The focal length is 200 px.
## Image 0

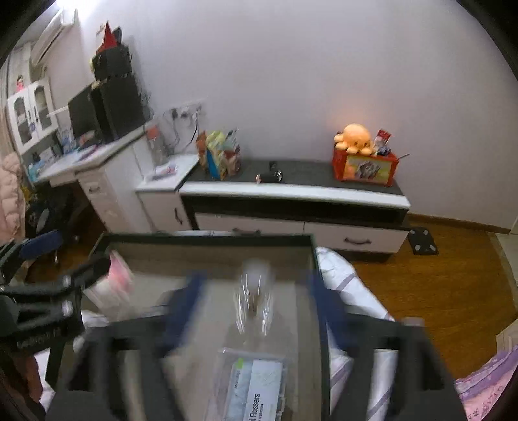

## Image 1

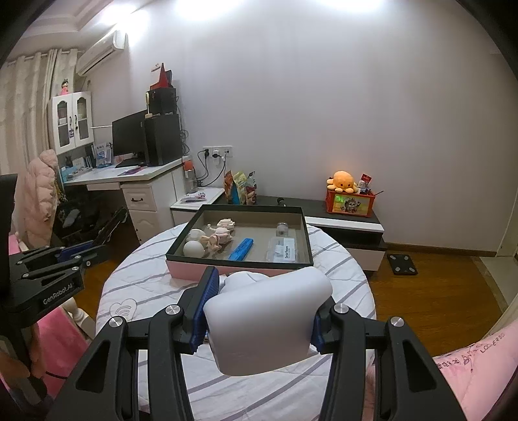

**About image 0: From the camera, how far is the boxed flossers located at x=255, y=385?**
The camera is 0.112 m from the boxed flossers located at x=255, y=385.

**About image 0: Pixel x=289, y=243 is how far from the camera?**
0.201 m or so.

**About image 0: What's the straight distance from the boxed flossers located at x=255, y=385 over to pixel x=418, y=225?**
They're about 1.590 m apart.

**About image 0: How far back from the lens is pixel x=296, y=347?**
0.158 m, roughly.

